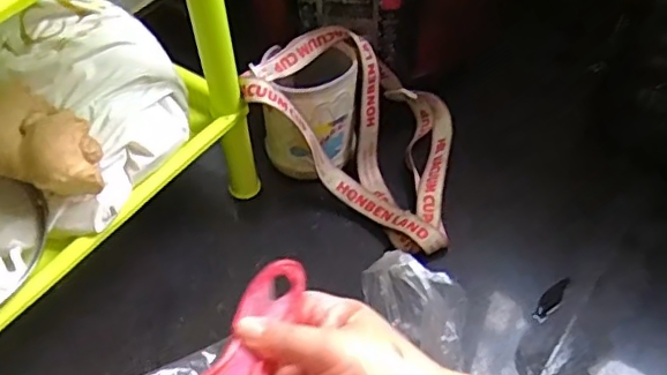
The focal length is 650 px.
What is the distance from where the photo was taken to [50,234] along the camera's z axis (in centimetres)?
49.7

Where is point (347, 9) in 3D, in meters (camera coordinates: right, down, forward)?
(0.014, -0.169, 0.626)

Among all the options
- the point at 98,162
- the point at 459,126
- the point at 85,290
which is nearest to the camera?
the point at 98,162

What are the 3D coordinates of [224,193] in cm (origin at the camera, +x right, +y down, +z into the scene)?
(-11.2, 0.6, 66.9)

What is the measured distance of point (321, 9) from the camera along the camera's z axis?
627 millimetres

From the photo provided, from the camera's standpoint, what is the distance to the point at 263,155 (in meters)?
0.671

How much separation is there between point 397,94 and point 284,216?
0.171m

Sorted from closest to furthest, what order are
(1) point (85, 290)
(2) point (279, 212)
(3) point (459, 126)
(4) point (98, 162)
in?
(4) point (98, 162) → (1) point (85, 290) → (2) point (279, 212) → (3) point (459, 126)

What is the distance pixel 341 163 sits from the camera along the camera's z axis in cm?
66.5

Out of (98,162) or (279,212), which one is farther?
(279,212)

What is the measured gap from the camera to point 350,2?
2.030 ft

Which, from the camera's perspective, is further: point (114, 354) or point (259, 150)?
point (259, 150)

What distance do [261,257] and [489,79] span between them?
0.381 m

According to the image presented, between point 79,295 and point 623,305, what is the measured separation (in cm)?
47.1

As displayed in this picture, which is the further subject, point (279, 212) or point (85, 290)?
point (279, 212)

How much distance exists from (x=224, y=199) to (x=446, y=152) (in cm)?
23.4

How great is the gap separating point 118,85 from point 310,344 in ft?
1.007

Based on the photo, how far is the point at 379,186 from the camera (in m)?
0.664

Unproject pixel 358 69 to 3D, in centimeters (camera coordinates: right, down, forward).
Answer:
(2.4, -11.1, 62.0)

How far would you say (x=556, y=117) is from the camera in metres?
0.792

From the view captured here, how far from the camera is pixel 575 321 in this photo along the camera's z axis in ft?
1.807

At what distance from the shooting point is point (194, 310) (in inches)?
22.81

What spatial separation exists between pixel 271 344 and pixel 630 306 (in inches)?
14.72
